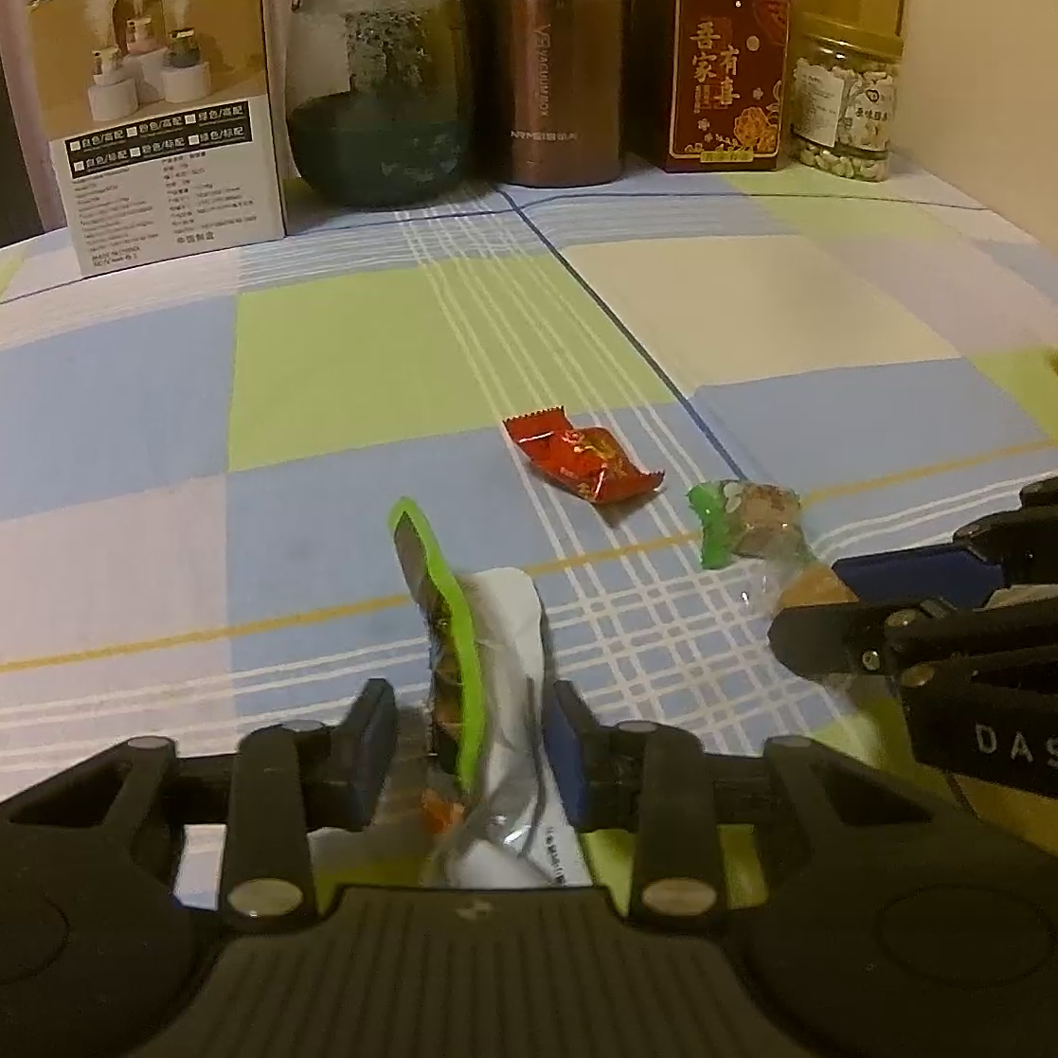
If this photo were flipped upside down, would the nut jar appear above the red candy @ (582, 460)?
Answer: No.
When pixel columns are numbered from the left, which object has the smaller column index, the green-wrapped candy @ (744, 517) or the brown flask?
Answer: The brown flask.
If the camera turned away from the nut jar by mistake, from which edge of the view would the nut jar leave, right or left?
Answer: Right.
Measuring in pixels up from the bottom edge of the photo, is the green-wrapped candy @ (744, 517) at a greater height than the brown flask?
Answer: No.
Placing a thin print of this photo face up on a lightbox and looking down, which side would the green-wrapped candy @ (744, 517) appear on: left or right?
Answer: Right.
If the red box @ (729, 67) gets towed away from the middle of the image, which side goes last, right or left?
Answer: Left.
